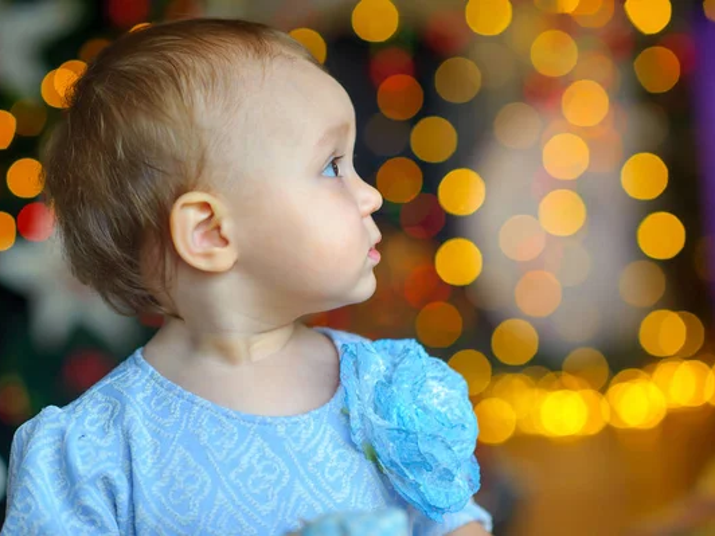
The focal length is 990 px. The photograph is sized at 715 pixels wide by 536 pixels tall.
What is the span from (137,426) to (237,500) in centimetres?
12

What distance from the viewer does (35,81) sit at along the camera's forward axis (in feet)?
8.98

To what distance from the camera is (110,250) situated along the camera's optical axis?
0.99 metres

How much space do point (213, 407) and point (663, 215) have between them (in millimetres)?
2411

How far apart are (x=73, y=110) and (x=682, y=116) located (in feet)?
7.96

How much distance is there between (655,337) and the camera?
3066mm

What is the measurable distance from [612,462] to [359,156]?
1.13 meters

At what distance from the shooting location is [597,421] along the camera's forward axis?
284cm

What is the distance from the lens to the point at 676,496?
235 cm

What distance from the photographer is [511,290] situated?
3043 mm

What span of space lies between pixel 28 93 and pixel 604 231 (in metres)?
1.75

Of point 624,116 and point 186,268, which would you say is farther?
point 624,116

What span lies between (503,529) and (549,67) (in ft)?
4.70

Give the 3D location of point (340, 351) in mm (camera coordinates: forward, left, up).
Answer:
(1058, 18, -89)

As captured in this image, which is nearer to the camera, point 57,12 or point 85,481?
point 85,481

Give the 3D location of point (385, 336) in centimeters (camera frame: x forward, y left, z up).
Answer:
(295, -8, -20)

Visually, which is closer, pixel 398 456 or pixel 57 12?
pixel 398 456

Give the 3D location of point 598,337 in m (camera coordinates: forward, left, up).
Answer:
(3.08, -0.75, -0.22)

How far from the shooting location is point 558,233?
9.91 feet

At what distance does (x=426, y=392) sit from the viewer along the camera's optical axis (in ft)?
3.20

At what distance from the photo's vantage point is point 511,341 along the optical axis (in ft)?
10.0
